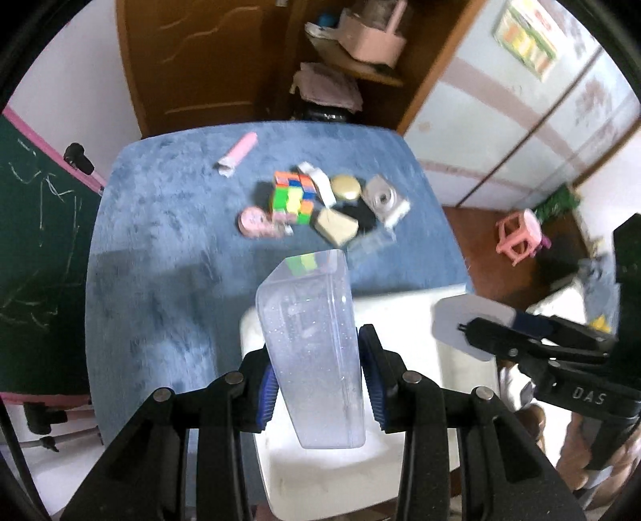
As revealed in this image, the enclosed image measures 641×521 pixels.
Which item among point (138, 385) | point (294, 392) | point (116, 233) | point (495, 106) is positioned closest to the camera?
point (294, 392)

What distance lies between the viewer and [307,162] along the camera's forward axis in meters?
0.411

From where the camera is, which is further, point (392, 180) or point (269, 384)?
point (392, 180)

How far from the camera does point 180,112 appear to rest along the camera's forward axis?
39.60 inches

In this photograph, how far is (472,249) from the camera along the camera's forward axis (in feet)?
4.358

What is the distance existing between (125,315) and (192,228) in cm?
15.9

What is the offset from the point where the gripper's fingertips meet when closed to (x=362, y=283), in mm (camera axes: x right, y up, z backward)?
(58, 13, -218)

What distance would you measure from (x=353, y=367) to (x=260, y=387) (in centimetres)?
3.4

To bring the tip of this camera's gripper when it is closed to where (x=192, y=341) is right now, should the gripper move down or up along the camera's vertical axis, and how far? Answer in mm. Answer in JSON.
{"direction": "down", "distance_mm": 57}

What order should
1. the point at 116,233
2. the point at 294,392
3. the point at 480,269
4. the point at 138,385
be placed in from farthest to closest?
the point at 480,269
the point at 116,233
the point at 138,385
the point at 294,392

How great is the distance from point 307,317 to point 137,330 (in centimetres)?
30.1

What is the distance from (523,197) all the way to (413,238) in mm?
1793

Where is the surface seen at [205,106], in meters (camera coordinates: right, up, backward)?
(-0.640, 0.890, -1.034)

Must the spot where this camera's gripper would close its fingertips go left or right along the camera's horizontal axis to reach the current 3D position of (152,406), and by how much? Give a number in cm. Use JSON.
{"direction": "left", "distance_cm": 5.4}

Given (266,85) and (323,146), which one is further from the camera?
(266,85)

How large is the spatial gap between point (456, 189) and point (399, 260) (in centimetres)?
116.6

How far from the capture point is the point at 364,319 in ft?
1.068

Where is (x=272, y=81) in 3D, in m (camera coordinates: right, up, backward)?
(-0.258, 0.976, -1.003)

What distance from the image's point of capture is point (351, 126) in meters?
0.481

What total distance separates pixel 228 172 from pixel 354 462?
475 millimetres

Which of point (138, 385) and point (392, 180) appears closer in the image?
point (138, 385)

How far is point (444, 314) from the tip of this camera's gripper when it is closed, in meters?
0.075

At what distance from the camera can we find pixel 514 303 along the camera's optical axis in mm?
1285

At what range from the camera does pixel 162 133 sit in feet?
3.580

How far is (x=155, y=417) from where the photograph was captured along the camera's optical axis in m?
0.052

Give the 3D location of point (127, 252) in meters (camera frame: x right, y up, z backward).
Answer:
(-0.287, 0.023, -0.282)

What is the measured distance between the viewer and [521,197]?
1.386 metres
